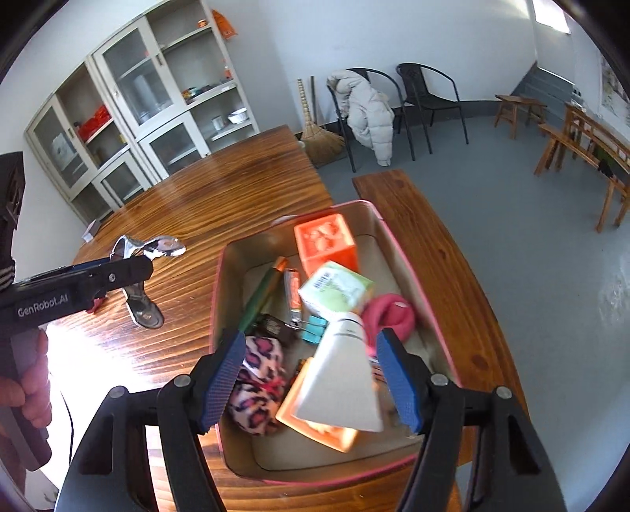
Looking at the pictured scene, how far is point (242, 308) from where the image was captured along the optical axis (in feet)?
0.897

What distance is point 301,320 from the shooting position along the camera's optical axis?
242 mm

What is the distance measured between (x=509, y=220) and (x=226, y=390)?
1.666 metres

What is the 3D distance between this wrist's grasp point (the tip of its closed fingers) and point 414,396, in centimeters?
7.0

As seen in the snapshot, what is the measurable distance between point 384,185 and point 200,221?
0.675 m

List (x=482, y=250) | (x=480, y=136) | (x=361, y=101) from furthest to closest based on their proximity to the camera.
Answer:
(x=480, y=136) > (x=361, y=101) > (x=482, y=250)

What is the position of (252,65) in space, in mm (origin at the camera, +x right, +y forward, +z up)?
(-436, 1336, 1560)

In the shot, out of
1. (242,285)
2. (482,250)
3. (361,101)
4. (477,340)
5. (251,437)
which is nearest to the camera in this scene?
(251,437)

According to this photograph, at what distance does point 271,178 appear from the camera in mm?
461

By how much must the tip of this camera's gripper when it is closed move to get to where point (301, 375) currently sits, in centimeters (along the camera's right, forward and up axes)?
(-0.7, 3.6, -4.1)

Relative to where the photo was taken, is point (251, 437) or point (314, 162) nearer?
point (251, 437)

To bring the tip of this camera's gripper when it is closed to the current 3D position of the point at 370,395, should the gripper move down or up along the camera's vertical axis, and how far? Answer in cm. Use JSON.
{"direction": "down", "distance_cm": 3.6}

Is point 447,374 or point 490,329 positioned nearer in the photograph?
point 447,374

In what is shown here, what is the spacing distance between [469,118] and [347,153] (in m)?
1.797

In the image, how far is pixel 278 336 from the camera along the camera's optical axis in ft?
0.738

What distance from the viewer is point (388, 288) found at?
247 millimetres

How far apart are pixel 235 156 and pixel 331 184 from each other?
46.21 inches

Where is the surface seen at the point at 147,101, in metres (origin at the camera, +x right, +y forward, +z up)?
(-1.106, 1.075, 1.150)

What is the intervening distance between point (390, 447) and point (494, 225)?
57.85 inches

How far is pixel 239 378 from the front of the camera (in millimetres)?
183

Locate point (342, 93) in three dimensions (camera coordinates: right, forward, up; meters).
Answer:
(0.243, 1.435, 1.290)

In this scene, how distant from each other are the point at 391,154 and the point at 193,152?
143.8cm

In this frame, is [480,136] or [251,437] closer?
[251,437]

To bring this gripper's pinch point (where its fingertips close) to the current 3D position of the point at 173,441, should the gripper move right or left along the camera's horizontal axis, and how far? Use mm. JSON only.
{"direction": "left", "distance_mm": 39}

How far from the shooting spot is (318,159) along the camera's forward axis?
1.852 m

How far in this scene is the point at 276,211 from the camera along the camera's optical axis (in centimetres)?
38.4

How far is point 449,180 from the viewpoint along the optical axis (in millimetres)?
1424
